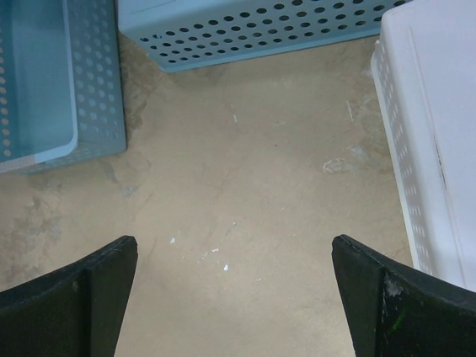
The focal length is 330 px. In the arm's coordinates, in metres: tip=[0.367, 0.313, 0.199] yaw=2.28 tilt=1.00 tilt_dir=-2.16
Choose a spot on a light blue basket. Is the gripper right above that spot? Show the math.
Light blue basket: at (184, 34)
Going straight down, the gripper lands at: (311, 232)
Error right in the image ~ -0.101 m
Error up in the image ~ 0.184 m
Image right, in the arm's axes = (cos(yaw), sin(yaw)) = (cos(2.28), sin(2.28)) = (-0.651, 0.759)
Image up, in the arm's axes = (-sin(yaw), cos(yaw)) = (-0.759, -0.651)
Move = error right * image right + error up * image up = -0.101 * (-0.651, 0.759) + 0.184 * (-0.759, -0.651) = (-0.074, -0.196) m
Target = tip + move = (0.367, 0.313) + (-0.074, -0.196) = (0.293, 0.117) m
Distance to move = sqrt((-0.074)**2 + (-0.196)**2) = 0.210 m
Lined up (within 0.02 m)? 0.210 >= 0.02, so no
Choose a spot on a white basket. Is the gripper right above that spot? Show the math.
White basket: at (435, 62)
Going straight down, the gripper lands at: (311, 232)
Error right in the image ~ 0.096 m
Error up in the image ~ 0.107 m
Image right, in the arm's axes = (cos(yaw), sin(yaw)) = (cos(2.28), sin(2.28)) = (-0.651, 0.759)
Image up, in the arm's axes = (-sin(yaw), cos(yaw)) = (-0.759, -0.651)
Move = error right * image right + error up * image up = 0.096 * (-0.651, 0.759) + 0.107 * (-0.759, -0.651) = (-0.144, 0.003) m
Target = tip + move = (0.367, 0.313) + (-0.144, 0.003) = (0.223, 0.316) m
Distance to move = sqrt((-0.144)**2 + 0.003**2) = 0.144 m
Lined up (within 0.02 m)? 0.144 >= 0.02, so no
